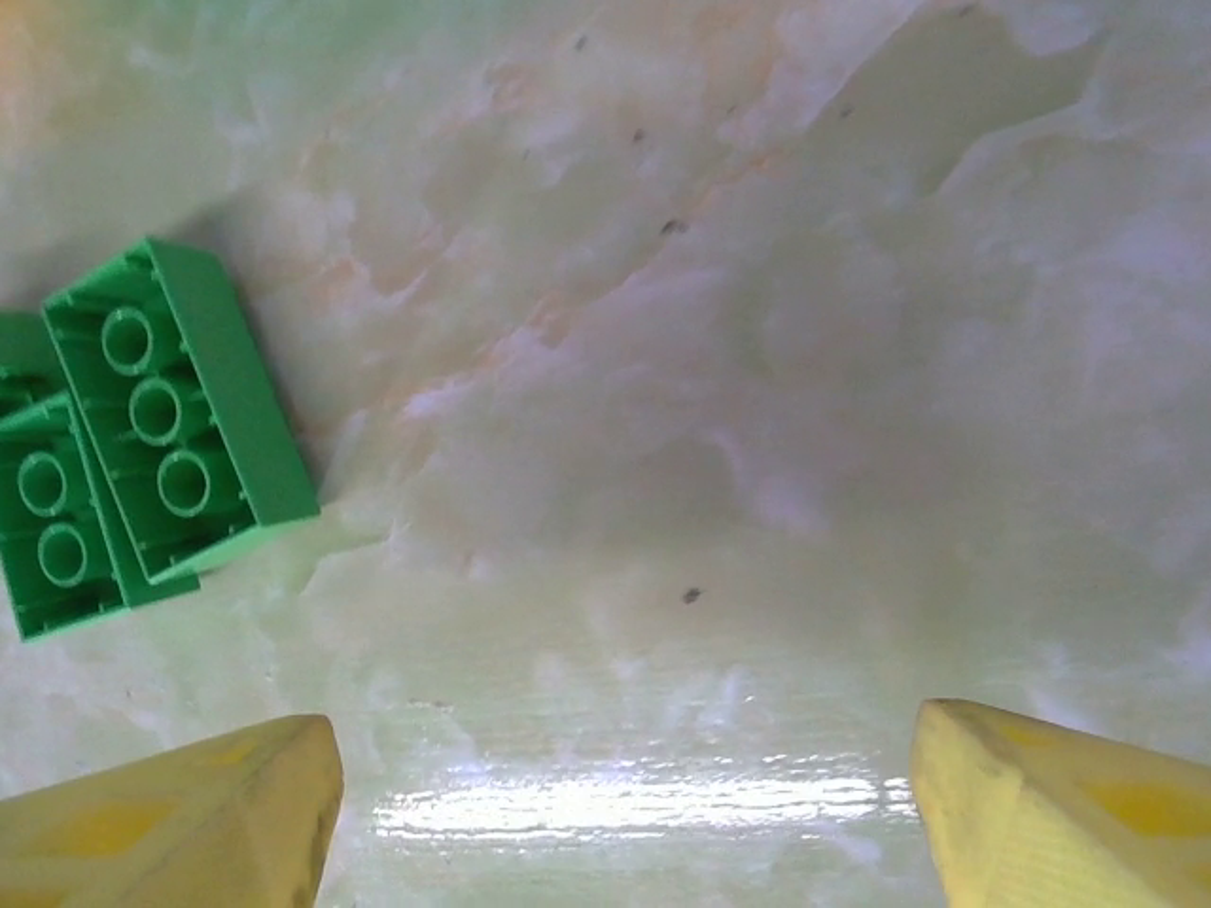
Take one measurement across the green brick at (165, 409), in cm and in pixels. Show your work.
True size ≈ 3.7 cm
Edge pixels: (92, 439), (263, 370)
Size in pixels = √((263 - 92)² + (439 - 370)²) = 184 px
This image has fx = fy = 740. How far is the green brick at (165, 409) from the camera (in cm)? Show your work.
Depth = focal length × true size / size in pixels = 740 × 3.7 / 184 = 14.9 cm
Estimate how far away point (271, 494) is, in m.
0.148
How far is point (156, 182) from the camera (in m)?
0.172
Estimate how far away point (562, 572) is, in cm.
15.2
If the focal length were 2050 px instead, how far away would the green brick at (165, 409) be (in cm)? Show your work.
Depth = focal length × true size / size in pixels = 2050 × 3.7 / 184 = 41.2 cm
